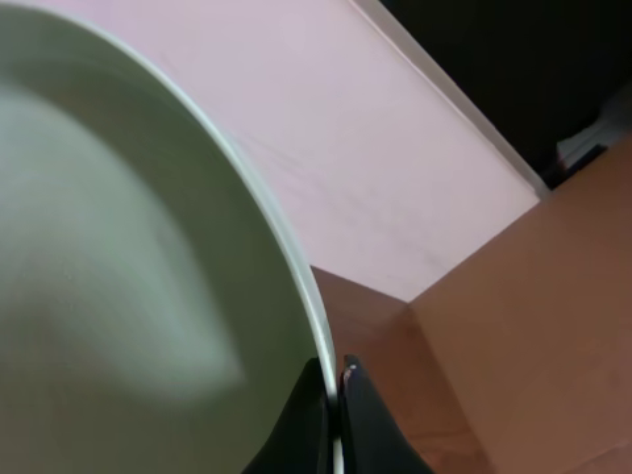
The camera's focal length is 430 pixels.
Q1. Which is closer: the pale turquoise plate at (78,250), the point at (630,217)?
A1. The pale turquoise plate at (78,250)

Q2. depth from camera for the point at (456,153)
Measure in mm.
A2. About 683 mm

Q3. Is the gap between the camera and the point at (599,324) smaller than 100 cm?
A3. Yes

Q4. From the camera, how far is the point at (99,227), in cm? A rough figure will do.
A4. About 12 cm

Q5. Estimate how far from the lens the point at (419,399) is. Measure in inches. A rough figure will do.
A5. About 29 in

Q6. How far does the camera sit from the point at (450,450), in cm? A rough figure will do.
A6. About 69 cm

